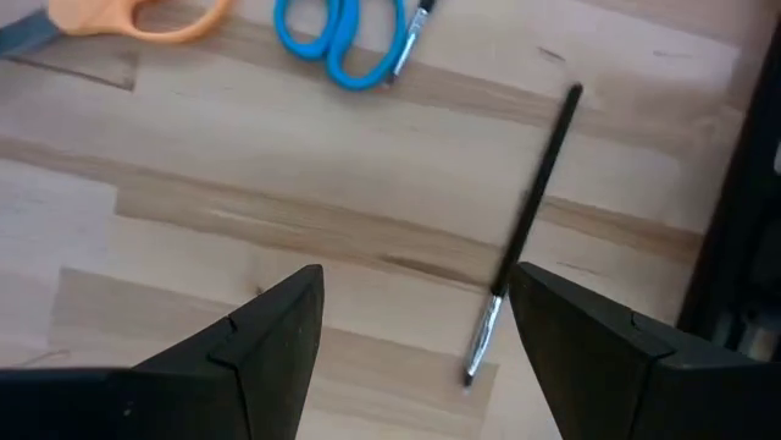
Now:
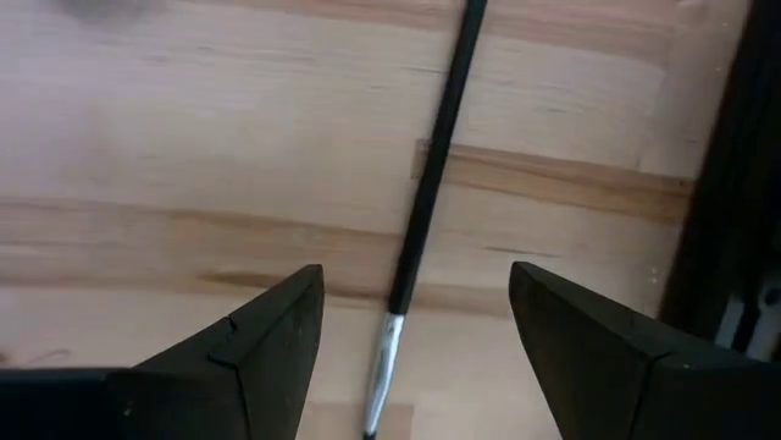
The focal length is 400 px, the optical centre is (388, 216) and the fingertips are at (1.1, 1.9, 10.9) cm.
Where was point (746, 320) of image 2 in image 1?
[735, 328]
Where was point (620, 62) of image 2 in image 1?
[655, 155]
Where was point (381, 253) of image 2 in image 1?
[491, 258]
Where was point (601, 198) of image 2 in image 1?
[638, 240]
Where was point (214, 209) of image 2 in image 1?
[396, 217]
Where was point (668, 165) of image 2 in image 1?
[685, 223]
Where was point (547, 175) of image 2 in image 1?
[604, 221]
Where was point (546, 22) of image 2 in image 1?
[608, 128]
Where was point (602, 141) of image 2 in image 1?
[641, 202]
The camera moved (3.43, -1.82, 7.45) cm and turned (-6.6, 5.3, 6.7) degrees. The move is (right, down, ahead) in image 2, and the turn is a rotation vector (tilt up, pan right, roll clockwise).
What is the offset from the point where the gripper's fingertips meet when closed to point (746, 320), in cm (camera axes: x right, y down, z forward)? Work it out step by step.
Same point in image 1: (735, 328)
Lens distortion: small
Corrected for the turn = (735, 328) rotated by (6.6, -5.3, -6.7) degrees = (676, 238)
Shift in y = 238 - 320 = -82 px
Pixels from centre = 238 - 216 = 22 px
Depth = (focal length * move down - pixels from centre * move ahead) / shift = (400 * (-1.82) - 22 * 7.45) / (-82) = (-728 - 163.9) / (-82) = -891.9 / (-82) = 10.9 cm
Right of the camera ≈ 9.9 cm
Down from the camera ≈ 2.9 cm
Offset = (right, down, depth) - fingertips = (9.9, 2.9, 10.9) - (1.1, 1.9, 10.9) = (8.8, 1.0, 0.0) cm
Would closing now pinch that exact spot? no
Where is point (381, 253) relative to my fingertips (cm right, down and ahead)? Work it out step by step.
Same point in image 1: (491, 258)
Lens distortion: small
Corrected for the turn = (491, 258) rotated by (6.6, -5.3, -6.7) degrees = (453, 202)
Shift in x = 453 - 381 = 72 px
Pixels from centre = 453 - 388 = 65 px
Depth = (focal length * move right - pixels from centre * move ahead) / shift = (400 * 3.43 - 65 * 7.45) / 72 = (1372 - 484.25) / 72 = 887.75 / 72 = 12.3 cm
Right of the camera = (x - centre x) * depth / focal length = (381 - 388) * 12.3 / 400 = -0.2 cm
Down from the camera = (y - centre y) * depth / focal length = (253 - 216) * 12.3 / 400 = 1.1 cm
Offset = (right, down, depth) - fingertips = (-0.2, 1.1, 12.3) - (1.1, 1.9, 10.9) = (-1.3, -0.8, 1.4) cm
Would closing now pinch that exact spot? no
